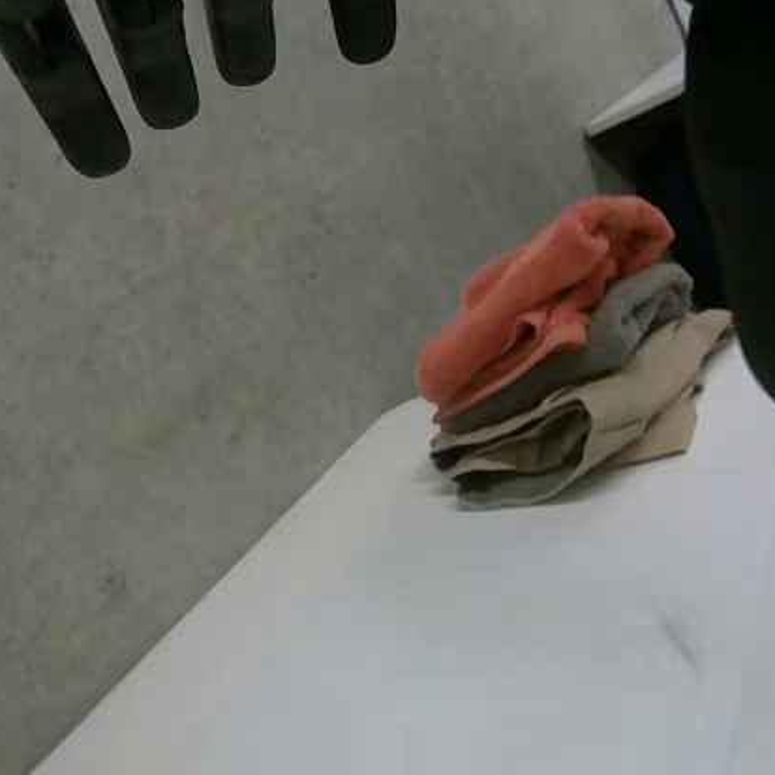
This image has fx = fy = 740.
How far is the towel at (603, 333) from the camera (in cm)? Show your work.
True span: about 22.9 cm
Edges: (472, 429), (686, 273)
Apparent span = sqrt((686 - 472)^2 + (429 - 273)^2) = 265 px
Distance from the camera = focal length * true span / apparent span = 740 * 22.9 / 265 = 63.9 cm
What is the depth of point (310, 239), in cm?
98.3
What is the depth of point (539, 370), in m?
0.566
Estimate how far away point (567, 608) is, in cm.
44.4
